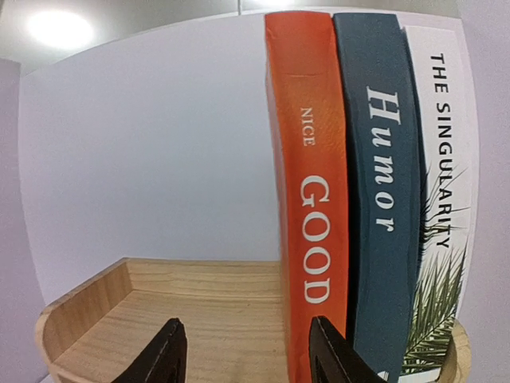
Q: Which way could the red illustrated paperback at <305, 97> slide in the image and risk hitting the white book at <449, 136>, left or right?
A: Right
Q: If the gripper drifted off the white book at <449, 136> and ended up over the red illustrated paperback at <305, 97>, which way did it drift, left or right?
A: Left
